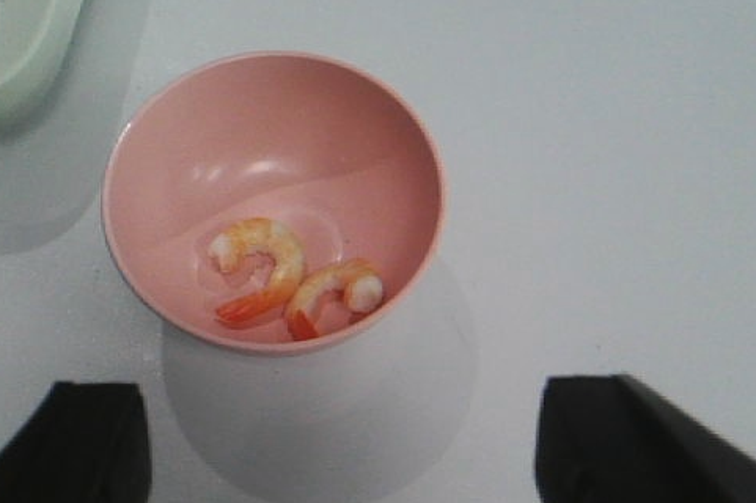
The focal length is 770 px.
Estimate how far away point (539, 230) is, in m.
0.366
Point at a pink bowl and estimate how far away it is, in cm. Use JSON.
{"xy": [294, 139], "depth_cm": 35.5}
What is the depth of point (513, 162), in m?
0.382
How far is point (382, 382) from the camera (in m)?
0.332
